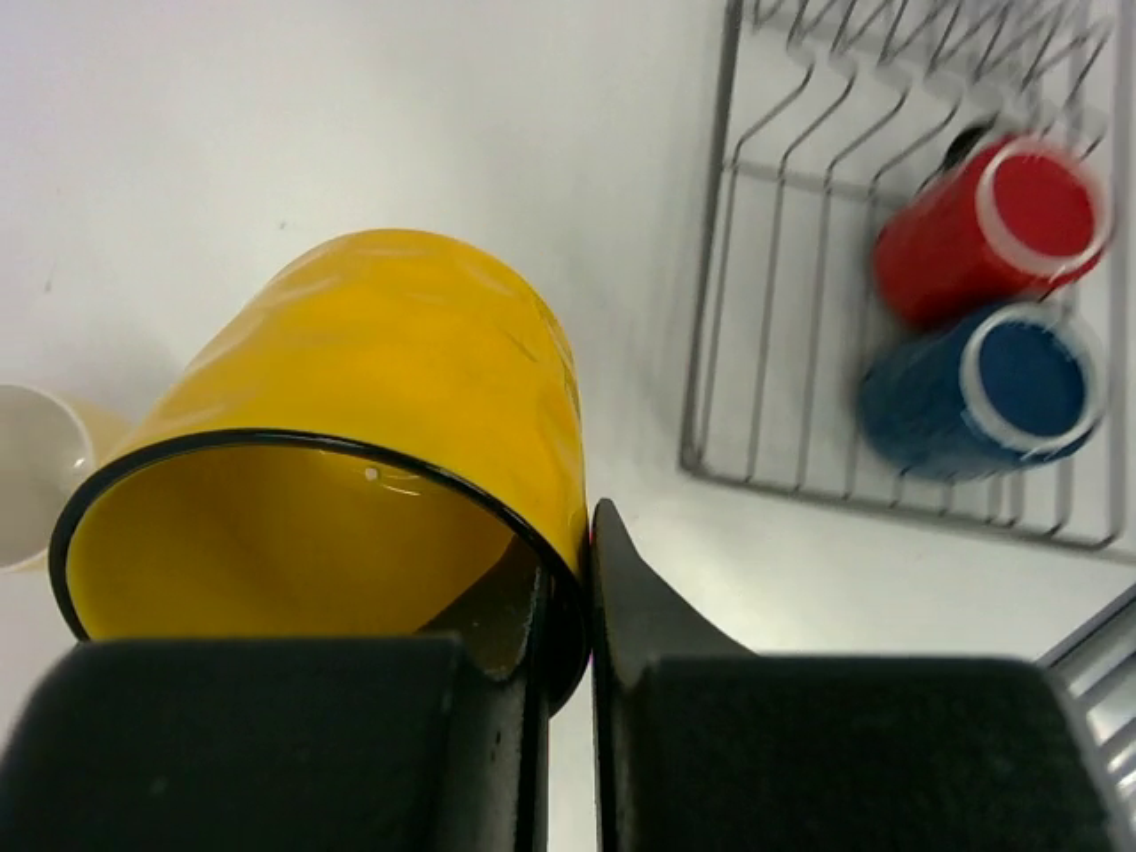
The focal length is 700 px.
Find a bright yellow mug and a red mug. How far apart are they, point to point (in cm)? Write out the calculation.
Bright yellow mug: pixel (258, 524), depth ≈ 15.0 cm
Red mug: pixel (1016, 222), depth ≈ 33.7 cm
Gap across the image ≈ 30.9 cm
Depth gap = 33.7 - 15.0 = 18.7 cm
Straight-line distance = √(gap across the image² + depth gap²) = √(30.9² + 18.7²) = 36.1 cm
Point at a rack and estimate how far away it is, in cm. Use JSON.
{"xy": [845, 96], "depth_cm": 45.6}
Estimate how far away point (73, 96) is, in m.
0.41
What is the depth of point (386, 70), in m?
0.43
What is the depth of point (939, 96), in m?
0.47
